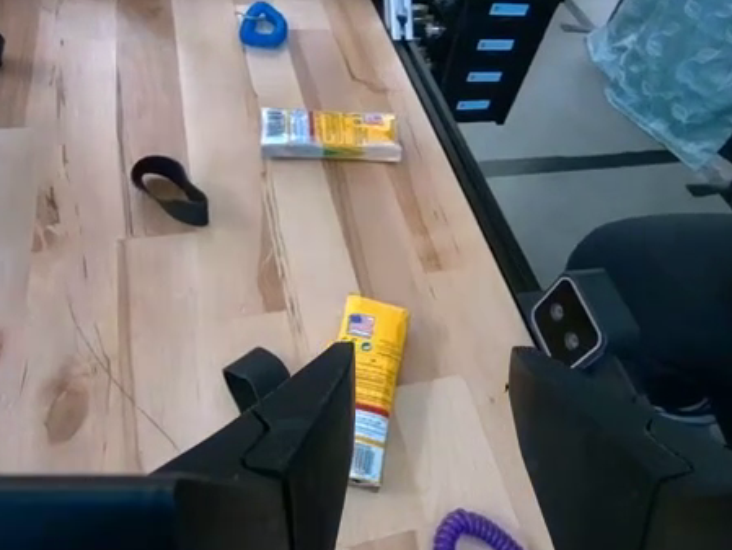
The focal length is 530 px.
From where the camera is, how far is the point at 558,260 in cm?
149.2

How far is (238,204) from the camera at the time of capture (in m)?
0.340

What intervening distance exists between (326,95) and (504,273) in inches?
7.90

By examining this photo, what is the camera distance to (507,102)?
2.299ft

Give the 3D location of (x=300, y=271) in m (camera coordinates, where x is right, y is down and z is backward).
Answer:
(-0.038, -0.002, -0.317)

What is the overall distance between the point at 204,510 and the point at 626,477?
0.051m

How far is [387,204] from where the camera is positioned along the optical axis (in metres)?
0.359

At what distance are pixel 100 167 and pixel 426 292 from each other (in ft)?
0.726

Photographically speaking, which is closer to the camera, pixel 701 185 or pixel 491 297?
pixel 491 297

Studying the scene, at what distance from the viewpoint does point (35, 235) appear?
1.002ft

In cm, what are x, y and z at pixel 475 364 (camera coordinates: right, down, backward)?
(6.2, 5.1, -29.6)

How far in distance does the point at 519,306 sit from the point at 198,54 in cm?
31.5

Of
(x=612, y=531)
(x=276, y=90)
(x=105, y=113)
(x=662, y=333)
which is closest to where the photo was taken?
(x=612, y=531)

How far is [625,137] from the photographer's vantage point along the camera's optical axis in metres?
1.886

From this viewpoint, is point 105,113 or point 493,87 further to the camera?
point 493,87

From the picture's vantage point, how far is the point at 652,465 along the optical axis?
0.060 m

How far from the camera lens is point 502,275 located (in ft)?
1.110

